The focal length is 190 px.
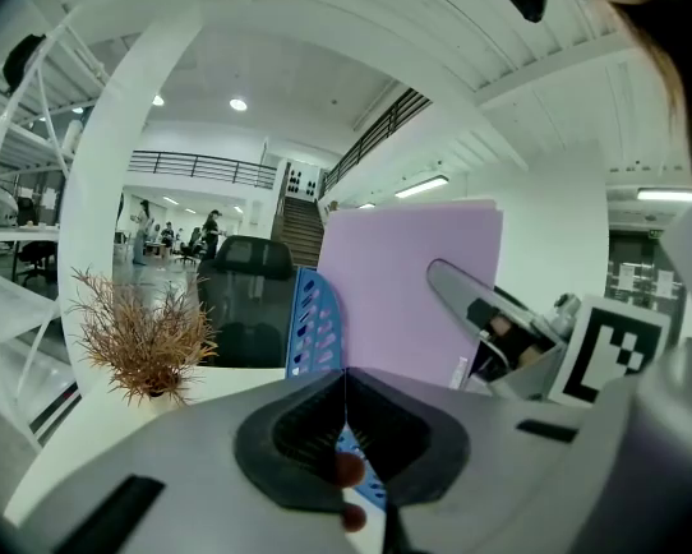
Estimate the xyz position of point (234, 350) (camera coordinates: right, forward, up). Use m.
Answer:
(-0.504, 0.770, -0.336)

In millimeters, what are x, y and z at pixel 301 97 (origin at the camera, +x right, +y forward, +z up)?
(-1285, 4355, 5323)

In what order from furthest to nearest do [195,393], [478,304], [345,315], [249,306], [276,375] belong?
[249,306], [276,375], [195,393], [345,315], [478,304]

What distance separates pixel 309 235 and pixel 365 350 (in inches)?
180.53

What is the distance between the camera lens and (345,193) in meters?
4.297

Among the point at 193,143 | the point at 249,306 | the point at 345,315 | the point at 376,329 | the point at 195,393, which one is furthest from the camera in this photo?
the point at 193,143

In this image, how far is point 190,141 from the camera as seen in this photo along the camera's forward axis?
440.1 cm

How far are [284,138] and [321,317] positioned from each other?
288.57 inches

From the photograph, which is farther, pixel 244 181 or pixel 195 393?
pixel 244 181

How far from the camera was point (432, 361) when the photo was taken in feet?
0.538

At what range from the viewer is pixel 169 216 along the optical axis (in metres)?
4.952

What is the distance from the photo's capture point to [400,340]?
7.49 inches

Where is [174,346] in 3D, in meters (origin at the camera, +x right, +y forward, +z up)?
(-0.213, 0.184, -0.088)

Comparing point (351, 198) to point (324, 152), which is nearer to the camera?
point (351, 198)

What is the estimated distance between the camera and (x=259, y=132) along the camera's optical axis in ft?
16.950

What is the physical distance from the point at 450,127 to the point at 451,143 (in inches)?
19.07

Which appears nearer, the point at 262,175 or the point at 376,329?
the point at 376,329

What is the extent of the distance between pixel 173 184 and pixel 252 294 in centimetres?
679.4

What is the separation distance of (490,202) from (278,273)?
86.1 cm

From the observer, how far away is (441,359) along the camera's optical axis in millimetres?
160

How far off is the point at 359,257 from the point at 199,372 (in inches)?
19.94

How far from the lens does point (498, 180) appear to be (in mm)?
2133

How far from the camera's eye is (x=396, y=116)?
2.564 metres
